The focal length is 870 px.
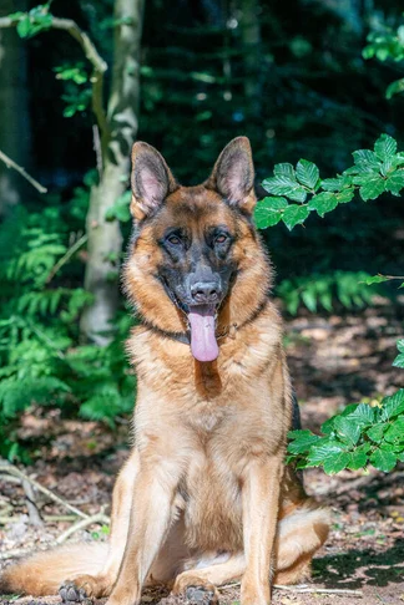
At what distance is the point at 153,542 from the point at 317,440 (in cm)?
104

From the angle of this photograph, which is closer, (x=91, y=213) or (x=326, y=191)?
(x=326, y=191)

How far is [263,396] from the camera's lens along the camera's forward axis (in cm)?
444

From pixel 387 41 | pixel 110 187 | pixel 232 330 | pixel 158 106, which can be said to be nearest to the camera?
pixel 232 330

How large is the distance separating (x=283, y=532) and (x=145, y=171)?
6.96 ft

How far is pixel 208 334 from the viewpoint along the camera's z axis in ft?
14.4

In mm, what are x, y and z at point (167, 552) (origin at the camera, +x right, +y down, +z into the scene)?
(-191, 1390, 4850)

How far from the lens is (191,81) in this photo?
12451 millimetres

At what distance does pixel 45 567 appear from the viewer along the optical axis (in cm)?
468

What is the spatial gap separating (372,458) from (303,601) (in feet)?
3.91

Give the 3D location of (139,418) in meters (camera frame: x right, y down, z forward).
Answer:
(-0.32, 0.60, 4.49)

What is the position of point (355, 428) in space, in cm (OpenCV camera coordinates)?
(69, 56, 388)

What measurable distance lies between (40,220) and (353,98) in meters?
6.50

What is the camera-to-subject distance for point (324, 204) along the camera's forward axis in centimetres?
381

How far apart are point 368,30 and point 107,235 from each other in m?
7.37

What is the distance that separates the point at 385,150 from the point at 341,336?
23.7ft

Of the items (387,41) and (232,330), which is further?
(387,41)

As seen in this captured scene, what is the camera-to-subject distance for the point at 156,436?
174 inches

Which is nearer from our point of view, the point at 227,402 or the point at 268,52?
the point at 227,402

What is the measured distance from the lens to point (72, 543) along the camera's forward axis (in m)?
5.06

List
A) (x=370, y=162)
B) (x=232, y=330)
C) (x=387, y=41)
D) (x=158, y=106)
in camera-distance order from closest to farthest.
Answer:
(x=370, y=162)
(x=232, y=330)
(x=387, y=41)
(x=158, y=106)

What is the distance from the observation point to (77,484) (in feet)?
22.7

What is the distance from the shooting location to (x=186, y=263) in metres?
4.46
